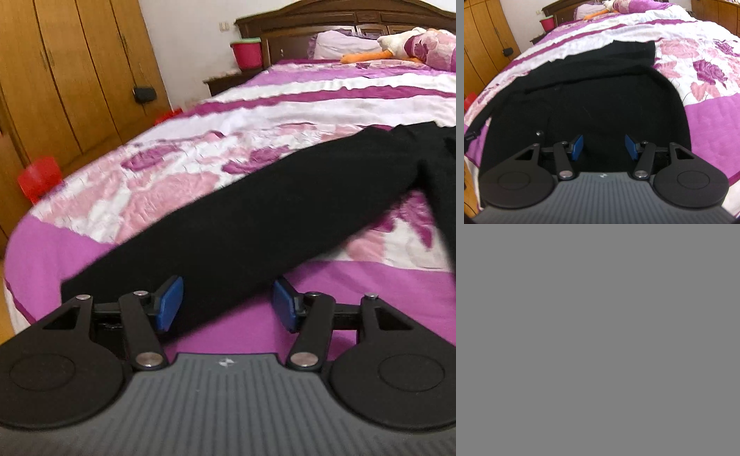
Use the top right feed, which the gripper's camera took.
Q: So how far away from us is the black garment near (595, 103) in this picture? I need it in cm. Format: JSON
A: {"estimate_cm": 21}
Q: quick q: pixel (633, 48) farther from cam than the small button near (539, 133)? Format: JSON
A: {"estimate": true}
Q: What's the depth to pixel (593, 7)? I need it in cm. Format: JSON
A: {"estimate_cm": 150}
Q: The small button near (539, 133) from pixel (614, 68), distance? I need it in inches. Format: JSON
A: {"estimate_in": 8}
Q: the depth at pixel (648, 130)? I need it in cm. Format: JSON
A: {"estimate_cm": 16}
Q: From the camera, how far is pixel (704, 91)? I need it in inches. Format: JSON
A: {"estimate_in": 7}
